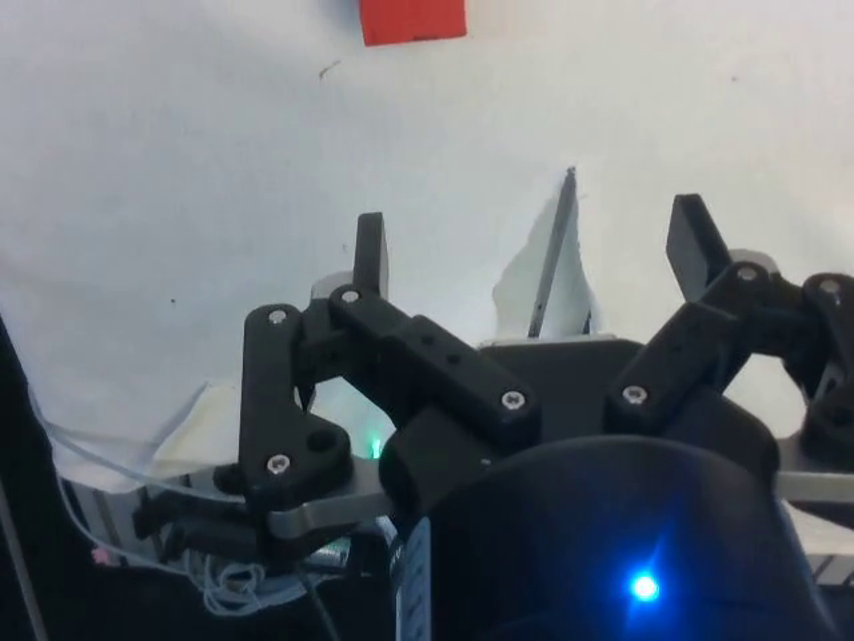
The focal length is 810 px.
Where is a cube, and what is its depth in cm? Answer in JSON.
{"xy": [412, 20], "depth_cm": 38.0}
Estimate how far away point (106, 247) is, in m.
0.54
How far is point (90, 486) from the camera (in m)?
0.72
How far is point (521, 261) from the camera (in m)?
0.55
